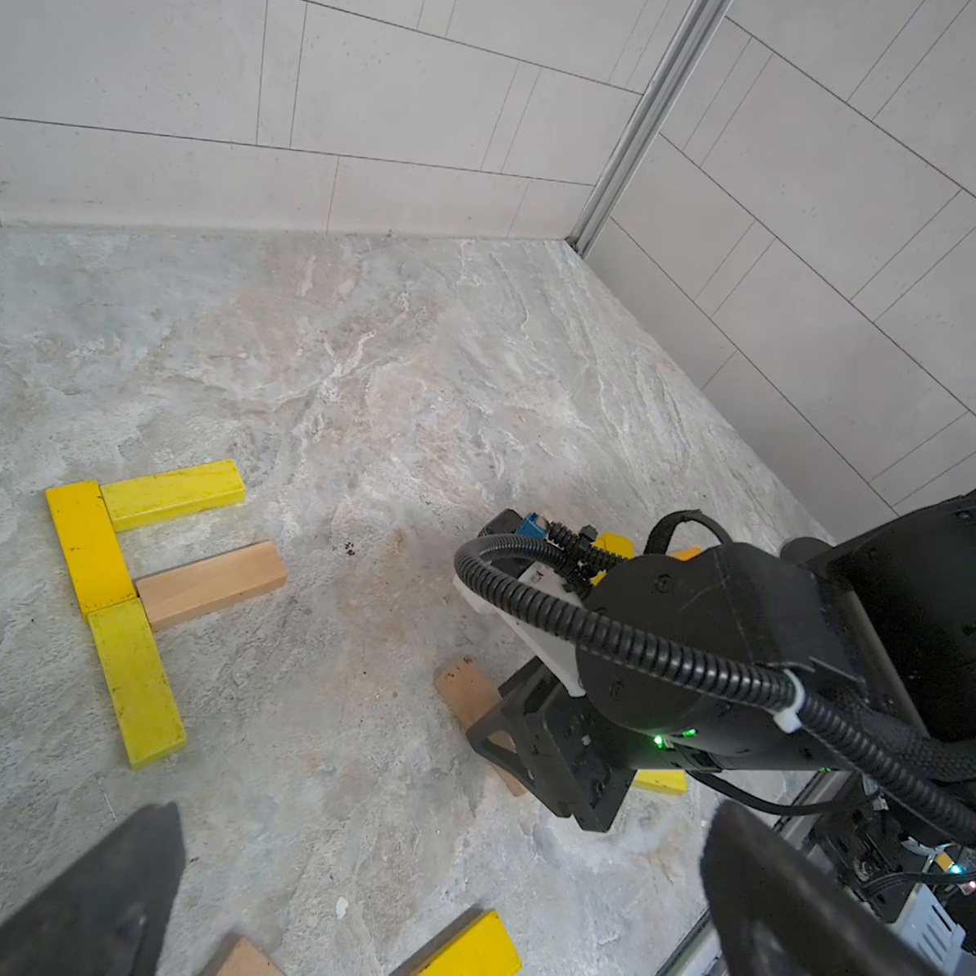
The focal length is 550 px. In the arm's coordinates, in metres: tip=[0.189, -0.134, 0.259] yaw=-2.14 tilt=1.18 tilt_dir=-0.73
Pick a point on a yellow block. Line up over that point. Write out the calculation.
Yellow block: at (150, 499)
Spot straight below the gripper: (272, 928)
Gap right in the image ≈ -0.122 m
Gap up in the image ≈ 0.214 m
Image right, in the arm's axes = (cos(yaw), sin(yaw)) = (cos(-2.14), sin(-2.14)) = (-0.539, -0.842)
Image up, in the arm's axes = (-sin(yaw), cos(yaw)) = (0.842, -0.539)
Move = gap right · image right + gap up · image up = -0.122 · (-0.539, -0.842) + 0.214 · (0.842, -0.539) = (0.246, -0.013) m
Target = tip + move = (0.189, -0.134) + (0.246, -0.013) = (0.435, -0.147) m
Distance to move = √(0.246² + (-0.013)²) = 0.246 m
Lined up before the move (within 0.02 m)? 0.246 ≥ 0.02, so no
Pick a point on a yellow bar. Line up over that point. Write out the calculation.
Yellow bar: at (101, 581)
Spot straight below the gripper: (272, 928)
Gap right in the image ≈ -0.129 m
Gap up in the image ≈ 0.154 m
Image right, in the arm's axes = (cos(yaw), sin(yaw)) = (cos(-2.14), sin(-2.14)) = (-0.539, -0.842)
Image up, in the arm's axes = (-sin(yaw), cos(yaw)) = (0.842, -0.539)
Move = gap right · image right + gap up · image up = -0.129 · (-0.539, -0.842) + 0.154 · (0.842, -0.539) = (0.199, 0.026) m
Target = tip + move = (0.189, -0.134) + (0.199, 0.026) = (0.388, -0.108) m
Distance to move = √(0.199² + 0.026²) = 0.201 m
Lined up before the move (within 0.02 m)? 0.201 ≥ 0.02, so no
